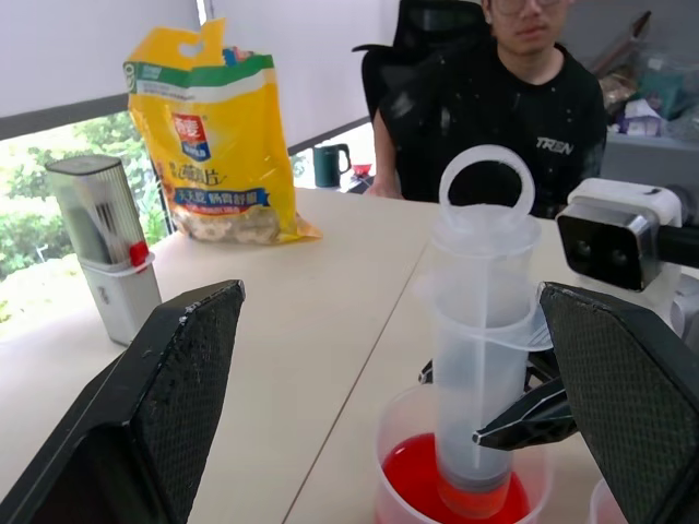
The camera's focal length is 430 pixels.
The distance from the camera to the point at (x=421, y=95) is 101 cm.
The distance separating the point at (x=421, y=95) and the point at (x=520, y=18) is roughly 25 cm.
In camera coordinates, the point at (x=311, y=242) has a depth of 63 cm.
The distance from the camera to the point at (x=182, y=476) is 7 cm.
